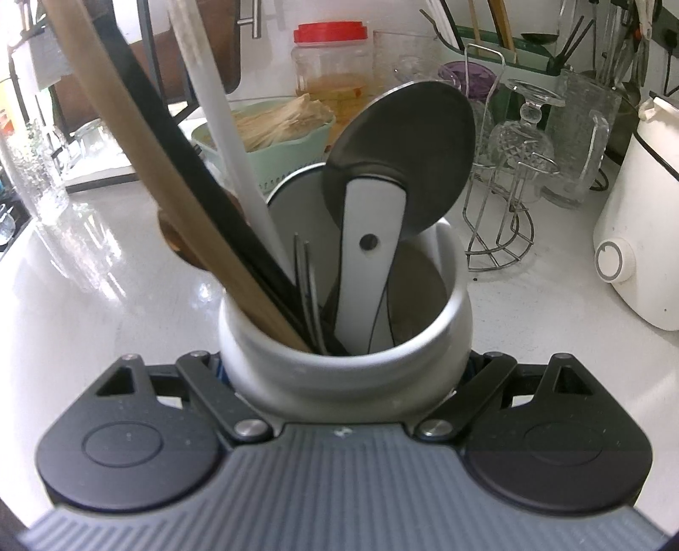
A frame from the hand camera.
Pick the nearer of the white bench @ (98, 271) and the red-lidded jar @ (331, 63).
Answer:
the white bench
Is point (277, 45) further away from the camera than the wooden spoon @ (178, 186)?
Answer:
yes
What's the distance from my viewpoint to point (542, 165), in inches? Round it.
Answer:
9 in
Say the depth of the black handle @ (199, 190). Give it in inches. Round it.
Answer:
2 in
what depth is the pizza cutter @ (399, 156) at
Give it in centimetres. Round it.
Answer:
7 cm
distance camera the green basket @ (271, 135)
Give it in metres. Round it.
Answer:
0.28 m
